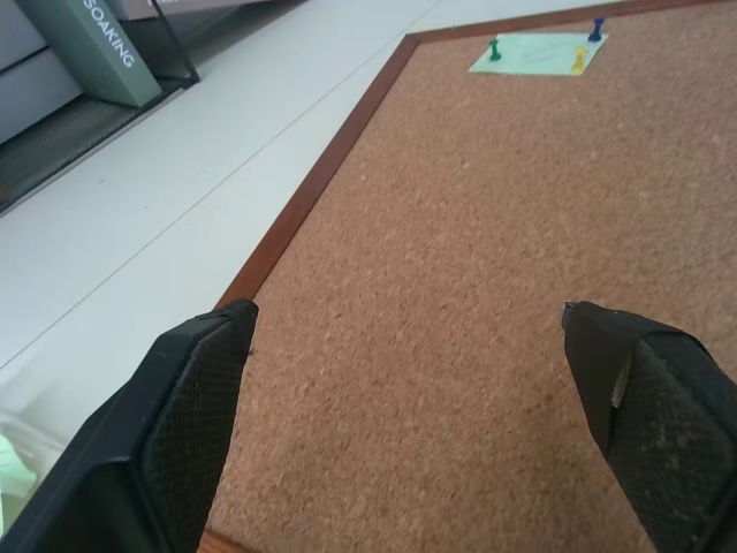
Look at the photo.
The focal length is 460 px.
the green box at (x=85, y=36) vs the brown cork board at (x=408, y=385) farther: green box
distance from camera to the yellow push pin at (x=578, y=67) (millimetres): 265
